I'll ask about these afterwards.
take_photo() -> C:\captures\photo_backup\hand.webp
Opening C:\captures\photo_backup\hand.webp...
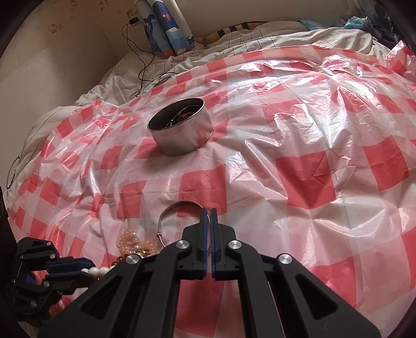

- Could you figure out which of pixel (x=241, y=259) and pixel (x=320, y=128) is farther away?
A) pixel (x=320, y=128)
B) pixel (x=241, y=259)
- A
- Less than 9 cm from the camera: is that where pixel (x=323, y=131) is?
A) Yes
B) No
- B
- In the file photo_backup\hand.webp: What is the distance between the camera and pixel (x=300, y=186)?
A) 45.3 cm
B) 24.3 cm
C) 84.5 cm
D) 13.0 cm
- D
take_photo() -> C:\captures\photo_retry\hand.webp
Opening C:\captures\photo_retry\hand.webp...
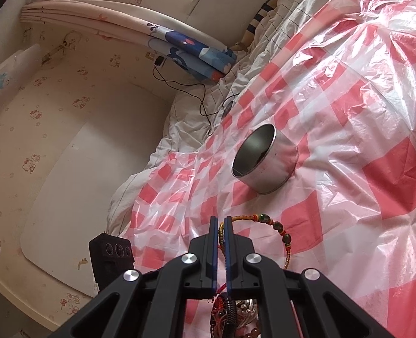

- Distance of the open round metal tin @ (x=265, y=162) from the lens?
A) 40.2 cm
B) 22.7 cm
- B
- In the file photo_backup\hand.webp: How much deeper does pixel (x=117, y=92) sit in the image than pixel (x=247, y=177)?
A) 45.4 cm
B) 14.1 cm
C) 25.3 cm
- A
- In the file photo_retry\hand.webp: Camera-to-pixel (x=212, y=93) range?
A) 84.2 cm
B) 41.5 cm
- A
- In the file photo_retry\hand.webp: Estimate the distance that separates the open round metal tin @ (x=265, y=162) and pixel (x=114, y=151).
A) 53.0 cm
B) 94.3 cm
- B
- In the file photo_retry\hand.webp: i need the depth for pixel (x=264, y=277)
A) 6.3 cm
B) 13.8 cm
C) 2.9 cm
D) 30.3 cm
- A
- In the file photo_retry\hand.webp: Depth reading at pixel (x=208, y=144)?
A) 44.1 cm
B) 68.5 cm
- B
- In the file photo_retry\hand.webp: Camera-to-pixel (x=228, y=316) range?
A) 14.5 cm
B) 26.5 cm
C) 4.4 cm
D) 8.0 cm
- A
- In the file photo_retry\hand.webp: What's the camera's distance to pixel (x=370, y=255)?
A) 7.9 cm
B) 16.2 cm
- A
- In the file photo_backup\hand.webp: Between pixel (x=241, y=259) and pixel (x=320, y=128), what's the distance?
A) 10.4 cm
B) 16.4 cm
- B
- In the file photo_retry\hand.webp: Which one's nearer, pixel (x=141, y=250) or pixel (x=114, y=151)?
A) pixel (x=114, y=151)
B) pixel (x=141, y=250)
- B
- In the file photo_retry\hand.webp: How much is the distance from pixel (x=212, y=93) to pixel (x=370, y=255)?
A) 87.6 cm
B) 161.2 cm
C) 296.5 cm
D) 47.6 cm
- A
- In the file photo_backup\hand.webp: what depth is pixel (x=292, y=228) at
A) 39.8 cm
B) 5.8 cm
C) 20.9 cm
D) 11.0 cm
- D
